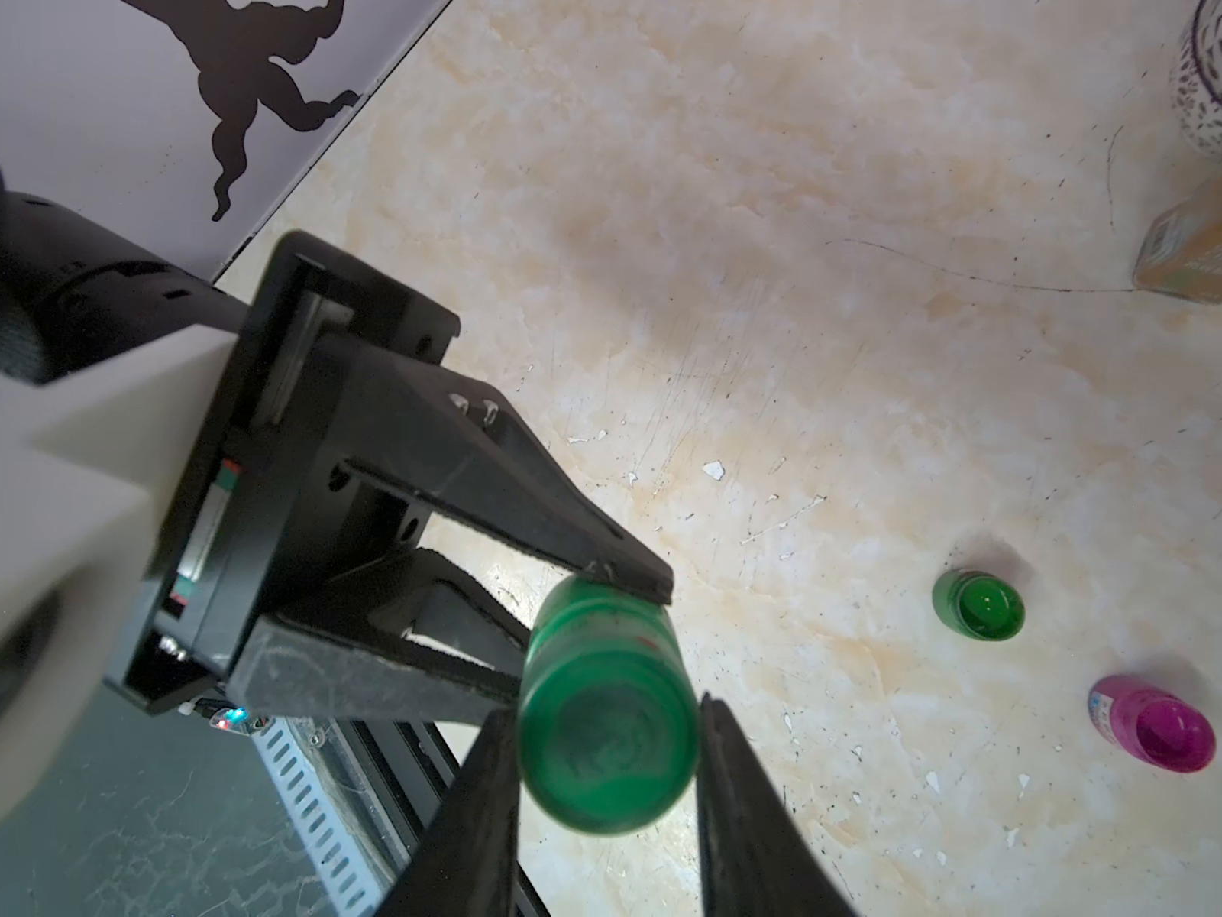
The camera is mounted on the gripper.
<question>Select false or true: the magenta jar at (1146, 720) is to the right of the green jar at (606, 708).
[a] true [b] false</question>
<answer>[a]</answer>
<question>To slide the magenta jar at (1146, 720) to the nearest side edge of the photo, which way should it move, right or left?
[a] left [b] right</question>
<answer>[b]</answer>
